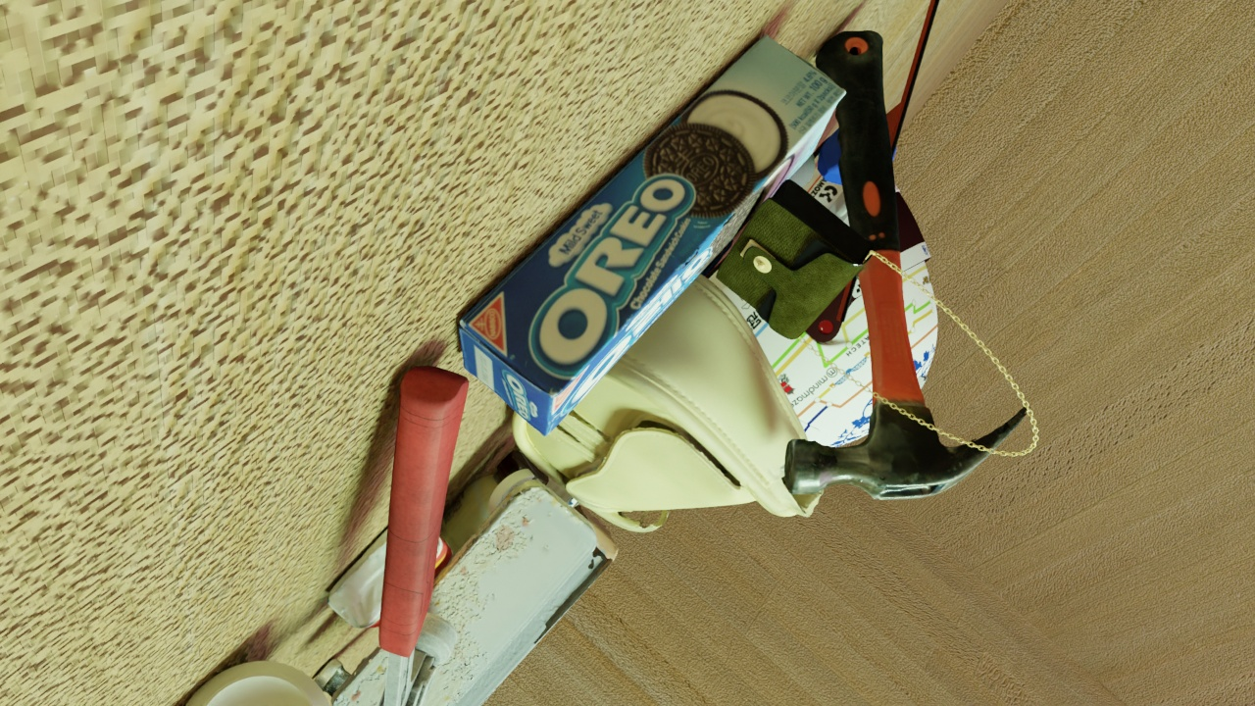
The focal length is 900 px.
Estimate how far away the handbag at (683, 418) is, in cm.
58.8
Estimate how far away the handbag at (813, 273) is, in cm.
45.7
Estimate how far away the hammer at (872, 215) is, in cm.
55.6
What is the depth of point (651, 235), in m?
0.41
